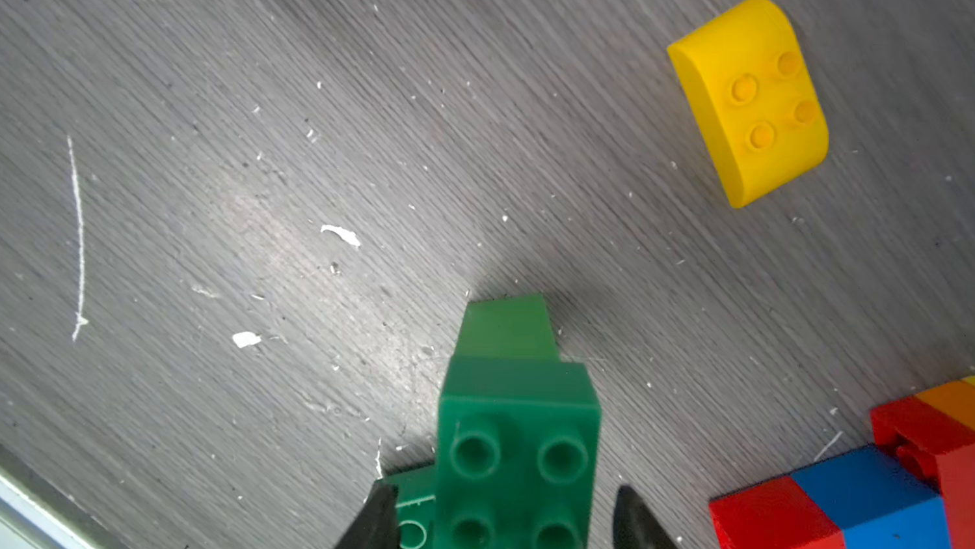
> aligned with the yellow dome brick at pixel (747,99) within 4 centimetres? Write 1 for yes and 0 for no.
0
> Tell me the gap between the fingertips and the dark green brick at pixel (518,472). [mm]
21 millimetres.
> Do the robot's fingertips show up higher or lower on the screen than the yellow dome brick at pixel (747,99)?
Lower.
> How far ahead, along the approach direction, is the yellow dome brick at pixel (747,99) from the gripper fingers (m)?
0.088 metres.
